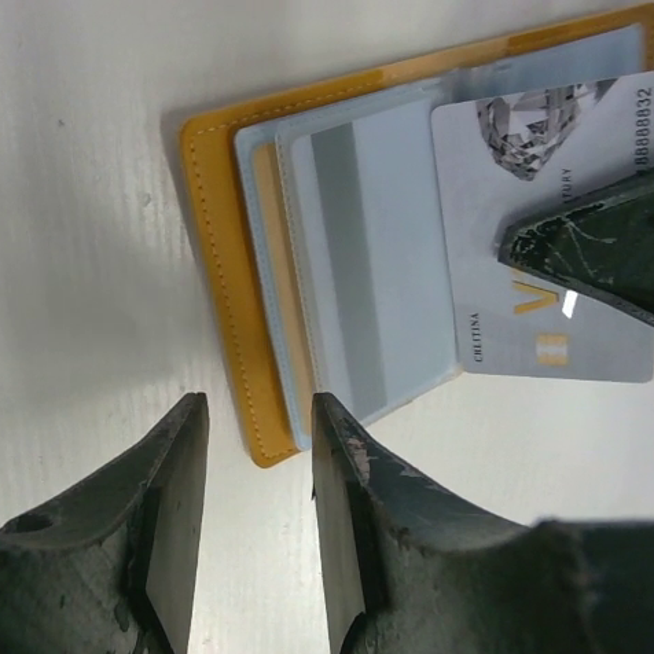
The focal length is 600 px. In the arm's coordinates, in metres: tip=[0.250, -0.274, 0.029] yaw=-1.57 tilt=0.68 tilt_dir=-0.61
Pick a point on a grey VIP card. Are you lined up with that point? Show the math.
Grey VIP card: at (533, 147)
Going straight down, the gripper lands at: (230, 377)
Gap right in the image ≈ 0.073 m
Gap up in the image ≈ 0.061 m
Image right, in the arm's axes = (cos(yaw), sin(yaw)) = (cos(-1.57), sin(-1.57)) = (0.001, -1.000)
Image up, in the arm's axes = (-sin(yaw), cos(yaw)) = (1.000, 0.001)
Move = gap right × image right + gap up × image up = 0.073 × (0.001, -1.000) + 0.061 × (1.000, 0.001) = (0.061, -0.073) m
Goal = tip + move = (0.250, -0.274) + (0.061, -0.073) = (0.311, -0.347) m
Distance to move = √(0.061² + (-0.073)²) = 0.095 m
Lined up (within 0.02 m)? 0.095 ≥ 0.02, so no
